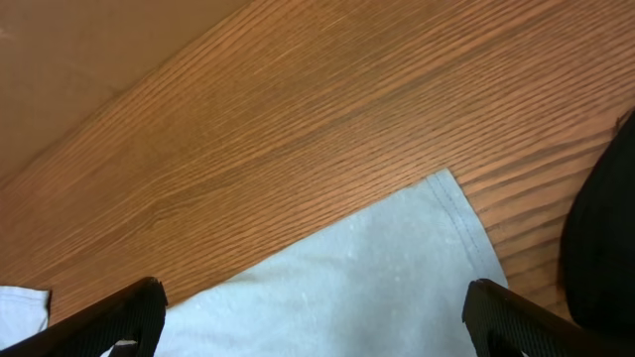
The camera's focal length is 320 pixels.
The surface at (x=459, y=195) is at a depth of 20.7 cm.
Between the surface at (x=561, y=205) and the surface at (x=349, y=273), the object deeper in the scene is the surface at (x=349, y=273).
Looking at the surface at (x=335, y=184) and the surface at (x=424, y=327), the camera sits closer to the surface at (x=424, y=327).
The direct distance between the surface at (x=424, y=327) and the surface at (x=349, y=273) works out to 5.7 cm.
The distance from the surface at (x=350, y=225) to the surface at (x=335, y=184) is 3.3 cm.
